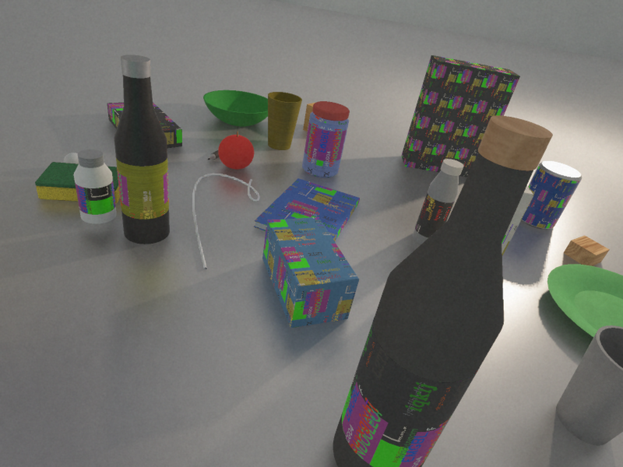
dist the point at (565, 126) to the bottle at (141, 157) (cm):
151.5
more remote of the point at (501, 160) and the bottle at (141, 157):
bottle at (141, 157)
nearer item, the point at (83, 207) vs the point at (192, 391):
point at (192, 391)
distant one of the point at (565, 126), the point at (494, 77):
point at (565, 126)
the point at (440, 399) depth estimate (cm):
26.9
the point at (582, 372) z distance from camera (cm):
40.3
